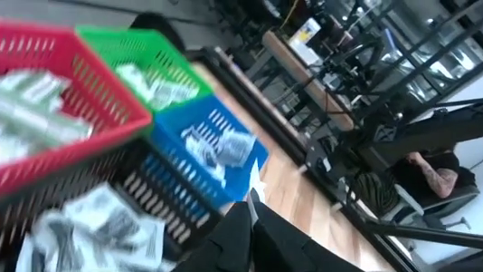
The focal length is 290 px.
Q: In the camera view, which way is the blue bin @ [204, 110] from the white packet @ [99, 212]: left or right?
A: right
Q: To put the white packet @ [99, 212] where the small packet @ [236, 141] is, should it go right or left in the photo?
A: right
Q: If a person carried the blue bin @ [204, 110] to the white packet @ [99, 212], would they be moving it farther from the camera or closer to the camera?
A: closer
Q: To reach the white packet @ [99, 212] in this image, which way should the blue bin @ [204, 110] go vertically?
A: down
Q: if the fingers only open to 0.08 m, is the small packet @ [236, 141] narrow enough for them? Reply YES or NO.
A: YES
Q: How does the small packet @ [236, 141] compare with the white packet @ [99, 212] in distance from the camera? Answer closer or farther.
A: farther
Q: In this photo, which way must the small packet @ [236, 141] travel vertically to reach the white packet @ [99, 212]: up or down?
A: down
